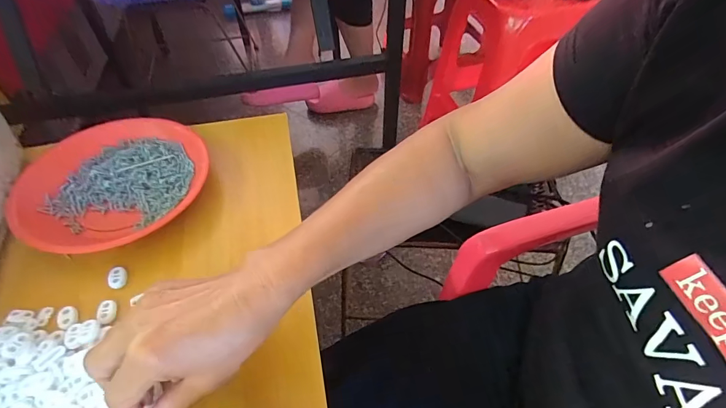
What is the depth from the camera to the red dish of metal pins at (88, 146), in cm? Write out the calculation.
Edges: (7, 226), (205, 143)
Real size across the line of sight ≈ 23.4 cm
Size in pixels = √((205 - 7)² + (226 - 143)²) = 215 px
Focal length ≈ 390 px
Depth = focal length · real size / size in pixels = 390 · 23.4 / 215 = 42.4 cm
